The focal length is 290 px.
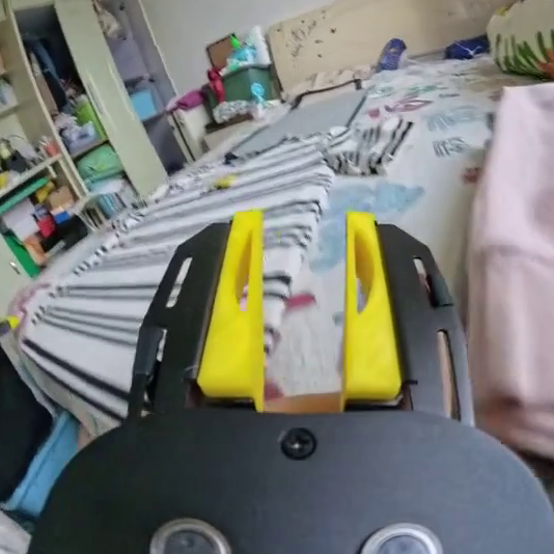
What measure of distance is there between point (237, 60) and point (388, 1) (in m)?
2.31

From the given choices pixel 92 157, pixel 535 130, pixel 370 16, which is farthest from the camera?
pixel 92 157

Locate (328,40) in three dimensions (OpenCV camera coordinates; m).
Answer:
(0.693, -3.223, 3.110)

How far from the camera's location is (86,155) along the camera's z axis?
12.052 ft

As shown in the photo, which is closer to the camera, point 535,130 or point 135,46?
point 535,130

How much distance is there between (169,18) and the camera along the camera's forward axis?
344.5 centimetres

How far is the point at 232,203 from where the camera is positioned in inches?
39.26

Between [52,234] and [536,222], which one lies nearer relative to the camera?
[536,222]

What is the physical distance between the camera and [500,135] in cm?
41.4

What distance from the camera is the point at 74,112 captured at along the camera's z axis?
3.45 m

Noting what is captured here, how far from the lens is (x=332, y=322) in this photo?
520 mm

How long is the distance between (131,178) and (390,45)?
14.356 ft

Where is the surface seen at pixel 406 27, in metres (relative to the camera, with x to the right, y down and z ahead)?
(1.692, -3.178, 2.625)

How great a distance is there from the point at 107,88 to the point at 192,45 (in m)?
1.60

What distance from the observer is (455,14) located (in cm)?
224.2

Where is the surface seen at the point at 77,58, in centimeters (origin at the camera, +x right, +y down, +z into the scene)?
(-321.5, -316.0, 303.5)

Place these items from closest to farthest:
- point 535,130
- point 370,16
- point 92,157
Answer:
1. point 535,130
2. point 370,16
3. point 92,157

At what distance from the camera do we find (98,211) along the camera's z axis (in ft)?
12.71

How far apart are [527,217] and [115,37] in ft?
19.94

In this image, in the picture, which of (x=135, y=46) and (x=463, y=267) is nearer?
(x=463, y=267)

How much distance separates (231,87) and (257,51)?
0.71 m

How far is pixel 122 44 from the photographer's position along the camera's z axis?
12.045ft

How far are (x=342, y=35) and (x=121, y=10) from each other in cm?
415.9
